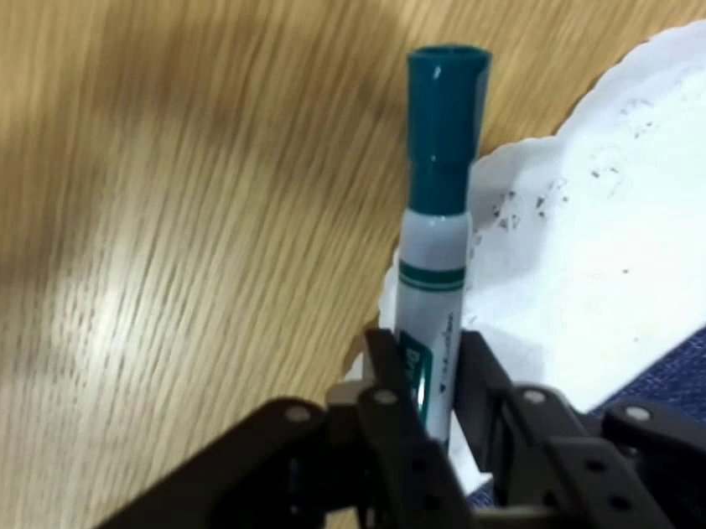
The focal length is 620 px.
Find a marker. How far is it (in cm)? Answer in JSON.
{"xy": [449, 68], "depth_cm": 12.7}
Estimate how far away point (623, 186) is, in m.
0.202
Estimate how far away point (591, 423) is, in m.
0.127
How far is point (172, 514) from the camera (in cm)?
9.3
